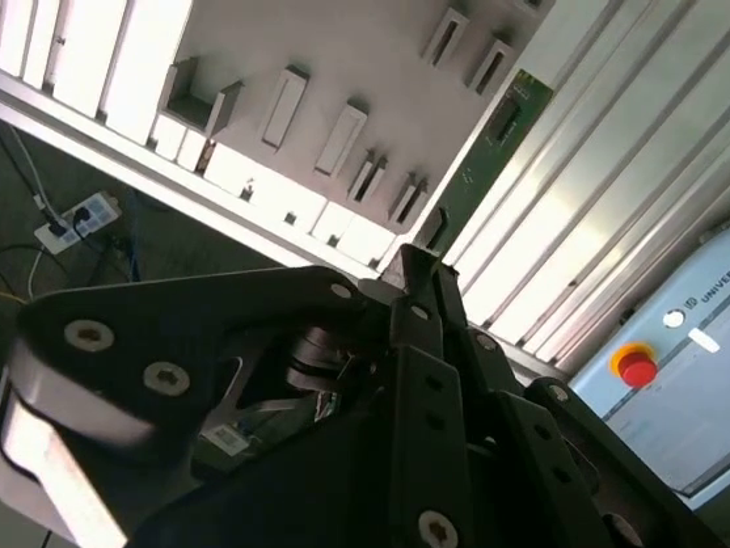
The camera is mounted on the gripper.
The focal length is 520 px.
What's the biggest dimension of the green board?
Roughly 58 mm
